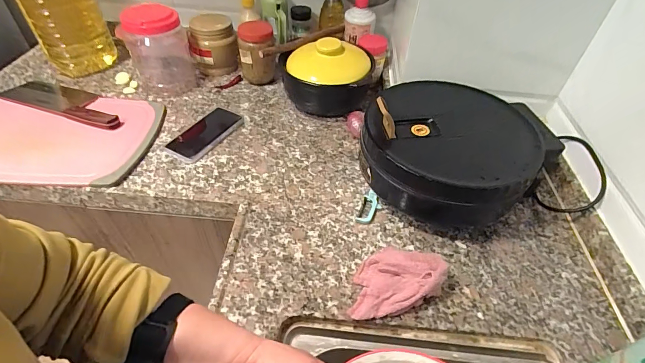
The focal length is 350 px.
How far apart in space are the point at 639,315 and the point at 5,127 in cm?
123.6

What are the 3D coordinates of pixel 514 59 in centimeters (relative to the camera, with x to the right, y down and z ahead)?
(51.0, -32.3, 93.3)

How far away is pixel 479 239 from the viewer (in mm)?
596

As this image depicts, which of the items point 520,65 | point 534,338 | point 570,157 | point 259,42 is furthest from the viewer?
point 520,65

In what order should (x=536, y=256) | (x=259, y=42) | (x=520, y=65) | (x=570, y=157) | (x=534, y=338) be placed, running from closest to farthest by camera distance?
1. (x=534, y=338)
2. (x=536, y=256)
3. (x=570, y=157)
4. (x=259, y=42)
5. (x=520, y=65)

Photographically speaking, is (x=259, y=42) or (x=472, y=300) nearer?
(x=472, y=300)

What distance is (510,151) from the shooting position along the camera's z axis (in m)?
0.55

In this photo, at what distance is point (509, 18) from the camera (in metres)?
0.87

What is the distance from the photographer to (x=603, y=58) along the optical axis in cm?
64.3

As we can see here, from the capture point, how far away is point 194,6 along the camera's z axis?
1004 mm

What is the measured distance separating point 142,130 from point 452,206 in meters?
0.67

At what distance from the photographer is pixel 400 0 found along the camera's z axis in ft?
2.96

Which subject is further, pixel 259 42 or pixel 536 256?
pixel 259 42

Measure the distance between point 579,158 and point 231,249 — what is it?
649mm

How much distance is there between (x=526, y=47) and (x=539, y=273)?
630 mm

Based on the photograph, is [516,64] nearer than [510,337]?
No

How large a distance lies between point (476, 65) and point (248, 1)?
651mm

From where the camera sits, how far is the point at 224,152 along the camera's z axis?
0.72 m

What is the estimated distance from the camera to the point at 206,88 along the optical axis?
2.944 ft

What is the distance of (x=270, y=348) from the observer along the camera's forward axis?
35.1cm

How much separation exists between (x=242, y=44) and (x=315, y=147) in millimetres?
327

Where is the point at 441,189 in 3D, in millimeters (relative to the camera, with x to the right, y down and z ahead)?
(175, 11, 516)

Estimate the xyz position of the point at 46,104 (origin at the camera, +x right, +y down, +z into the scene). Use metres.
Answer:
(-0.648, -0.181, 0.827)
